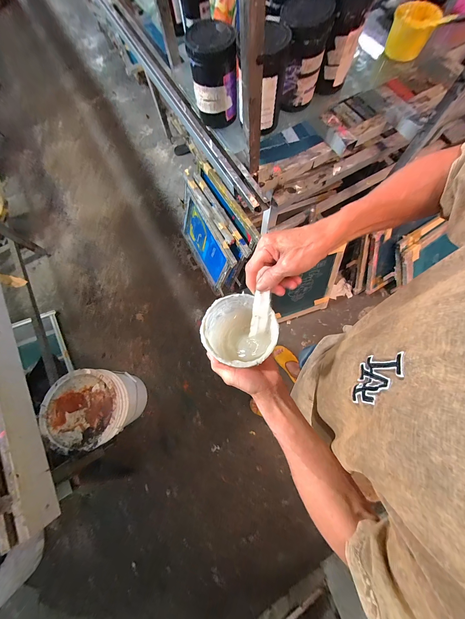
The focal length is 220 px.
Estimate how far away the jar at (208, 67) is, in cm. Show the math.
Edges: (209, 18), (215, 128)
True span ~ 26.8 cm
Span in the image = sqrt((215 - 209)**2 + (128 - 18)**2) = 110 px
Depth = focal length * true span / span in the image = 220 * 26.8 / 110 = 53.6 cm
